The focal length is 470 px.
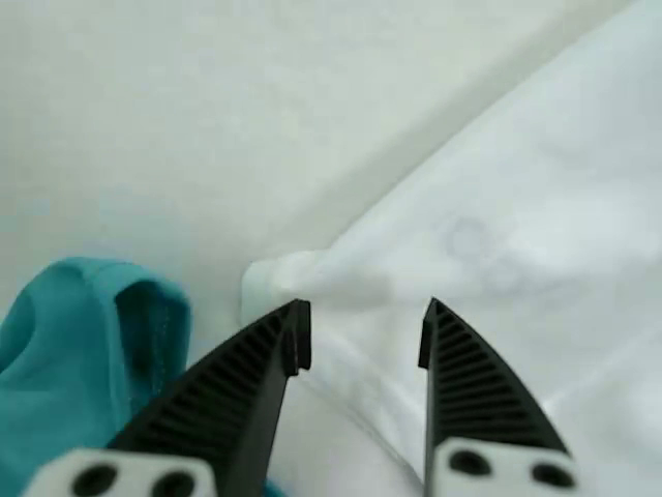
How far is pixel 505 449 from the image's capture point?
0.248 feet

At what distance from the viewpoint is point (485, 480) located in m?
0.070

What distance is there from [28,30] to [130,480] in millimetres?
118

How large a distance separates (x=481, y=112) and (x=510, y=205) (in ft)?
0.094

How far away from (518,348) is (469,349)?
2.51 inches

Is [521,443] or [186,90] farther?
[186,90]

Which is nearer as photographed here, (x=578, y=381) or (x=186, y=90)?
(x=186, y=90)

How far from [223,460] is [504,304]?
105 millimetres

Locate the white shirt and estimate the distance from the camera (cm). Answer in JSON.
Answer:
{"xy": [516, 185], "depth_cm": 13.7}

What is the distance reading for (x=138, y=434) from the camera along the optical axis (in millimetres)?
83

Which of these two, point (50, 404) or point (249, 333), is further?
point (50, 404)

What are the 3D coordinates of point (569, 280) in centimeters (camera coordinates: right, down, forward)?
(7.3, 1.0, 14.5)

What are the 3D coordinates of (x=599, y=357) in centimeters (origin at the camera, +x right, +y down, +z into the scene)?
(9.1, 3.8, 16.0)

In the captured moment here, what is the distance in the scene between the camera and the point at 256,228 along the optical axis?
0.145m

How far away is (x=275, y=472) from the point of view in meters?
0.187

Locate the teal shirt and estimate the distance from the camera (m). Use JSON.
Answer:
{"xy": [94, 332], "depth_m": 0.141}

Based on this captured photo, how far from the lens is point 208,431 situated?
0.085 metres

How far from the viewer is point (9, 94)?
0.427ft

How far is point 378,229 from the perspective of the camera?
0.468ft
